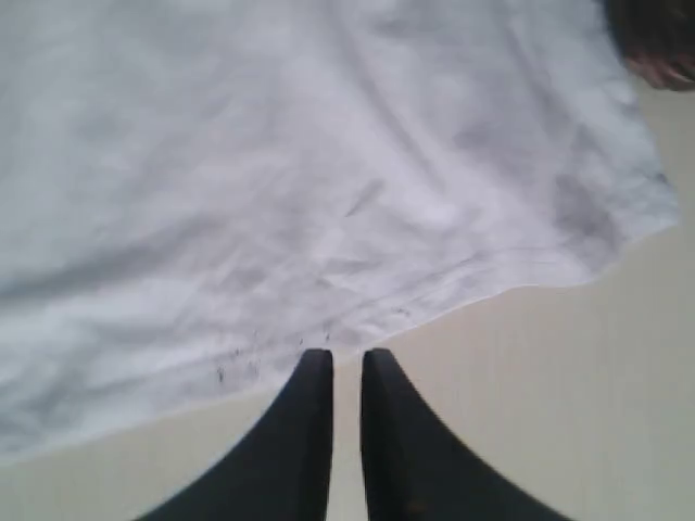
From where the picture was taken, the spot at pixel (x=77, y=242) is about 8.3 in away.
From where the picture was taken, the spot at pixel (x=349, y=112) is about 9.1 in away.
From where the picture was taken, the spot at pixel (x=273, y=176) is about 8.9 in away.
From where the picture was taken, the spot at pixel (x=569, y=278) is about 10.5 in away.
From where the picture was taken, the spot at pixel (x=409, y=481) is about 2.7 in away.
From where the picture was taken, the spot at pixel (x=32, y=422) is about 8.3 in away.
